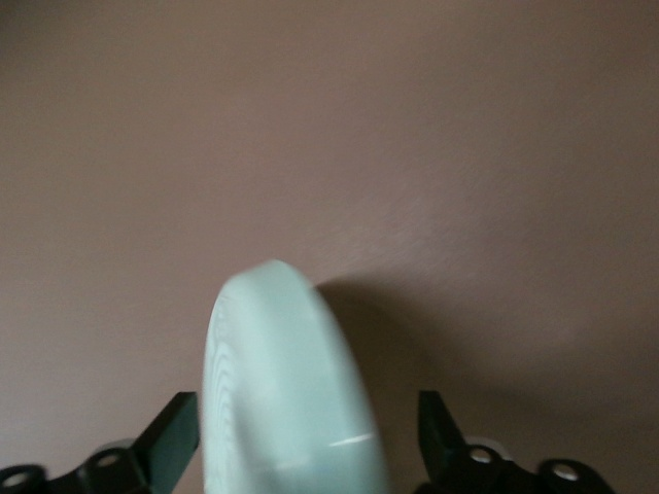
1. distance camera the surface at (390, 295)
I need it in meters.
0.222 m
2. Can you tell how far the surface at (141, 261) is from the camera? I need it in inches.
11.8 in
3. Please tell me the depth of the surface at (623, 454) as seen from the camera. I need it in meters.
0.175 m
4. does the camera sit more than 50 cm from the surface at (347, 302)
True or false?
false
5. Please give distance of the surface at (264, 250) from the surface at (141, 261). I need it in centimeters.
10.8 cm
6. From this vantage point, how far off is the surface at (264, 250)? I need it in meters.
0.257 m
